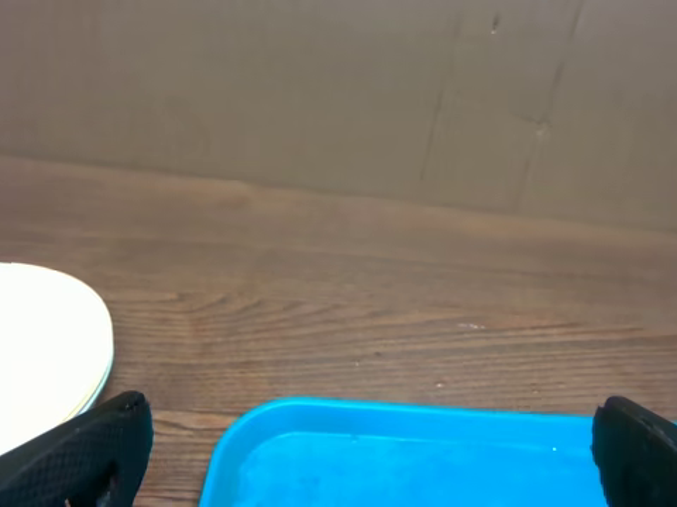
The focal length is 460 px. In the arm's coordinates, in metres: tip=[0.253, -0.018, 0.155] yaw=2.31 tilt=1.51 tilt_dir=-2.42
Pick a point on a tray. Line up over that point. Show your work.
Tray: pixel (320, 452)
Going straight down, the gripper lands: below the image
Gap right in the image ≈ -0.001 m
Gap up in the image ≈ 0.112 m
Image right, in the arm's axes = (cos(yaw), sin(yaw)) = (cos(2.31), sin(2.31)) = (-0.674, 0.739)
Image up, in the arm's axes = (-sin(yaw), cos(yaw)) = (-0.739, -0.674)
Move = gap right · image right + gap up · image up = -0.001 · (-0.674, 0.739) + 0.112 · (-0.739, -0.674) = (-0.082, -0.076) m
Target = tip + move = (0.253, -0.018) + (-0.082, -0.076) = (0.171, -0.094) m
Length of the move = √((-0.082)² + (-0.076)²) = 0.112 m
Lined up already (within 0.02 m)? 0.112 ≥ 0.02, so no
